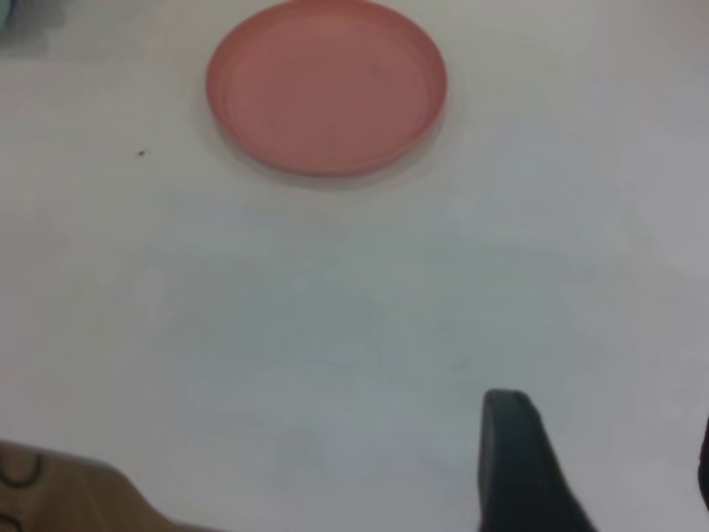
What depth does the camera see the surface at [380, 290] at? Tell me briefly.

Seen from the camera, the surface at [380, 290] lies at a depth of 48.1 centimetres.

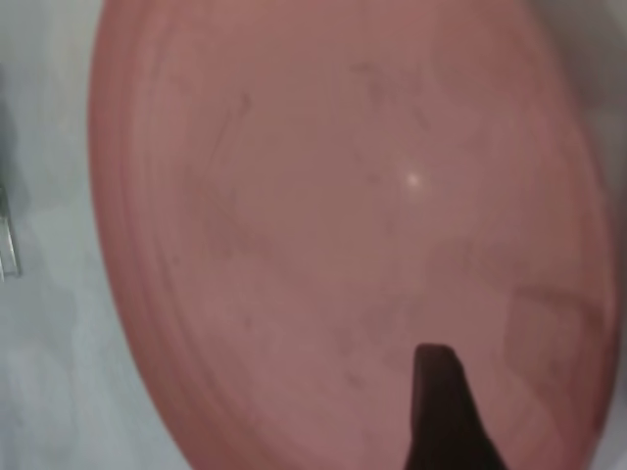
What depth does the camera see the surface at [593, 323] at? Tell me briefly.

Seen from the camera, the surface at [593, 323] lies at a depth of 11.5 centimetres.

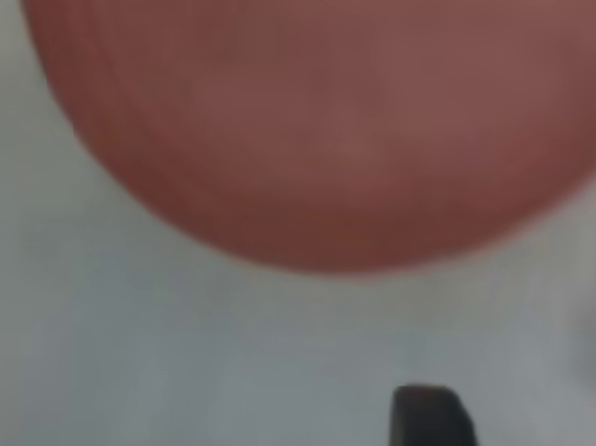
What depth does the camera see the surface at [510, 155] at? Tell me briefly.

Seen from the camera, the surface at [510, 155] lies at a depth of 27.8 centimetres.

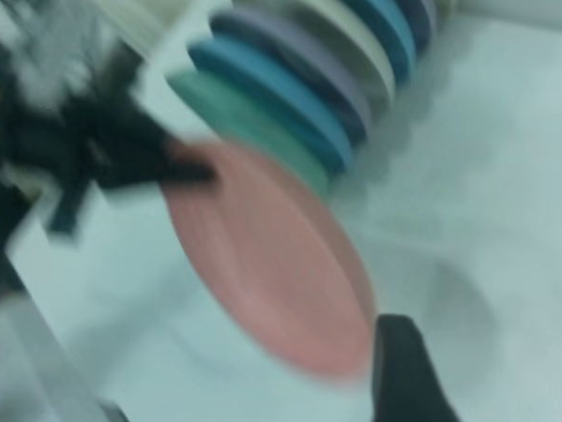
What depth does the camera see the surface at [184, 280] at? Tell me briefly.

Seen from the camera, the surface at [184, 280] lies at a depth of 68.5 centimetres.

